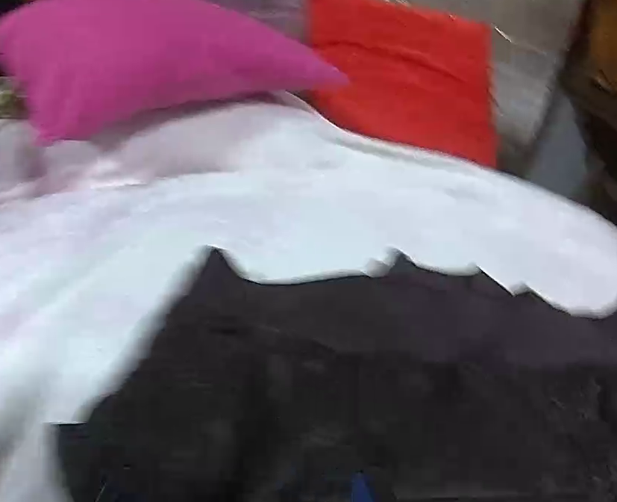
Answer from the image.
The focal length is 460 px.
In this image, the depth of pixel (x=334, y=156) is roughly 56 cm.
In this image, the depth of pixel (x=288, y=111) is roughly 56 cm.
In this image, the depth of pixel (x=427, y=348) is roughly 25 cm.
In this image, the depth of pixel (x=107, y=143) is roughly 45 cm.
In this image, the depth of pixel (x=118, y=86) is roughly 35 cm.
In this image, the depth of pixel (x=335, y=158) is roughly 56 cm.
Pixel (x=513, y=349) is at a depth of 27 cm.
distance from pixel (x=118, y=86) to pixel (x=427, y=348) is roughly 32 cm
